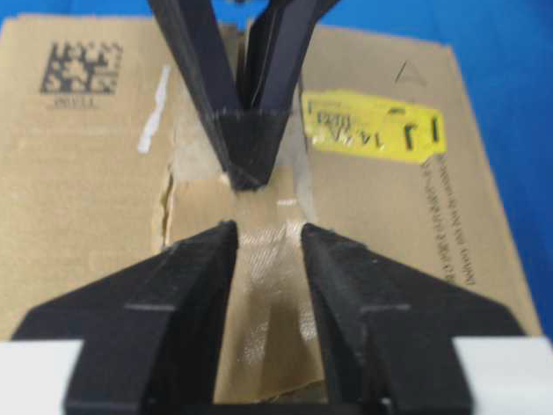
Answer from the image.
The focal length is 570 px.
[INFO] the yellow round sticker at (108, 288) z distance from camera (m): Not in this picture
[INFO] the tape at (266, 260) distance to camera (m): 0.187
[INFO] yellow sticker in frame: 1
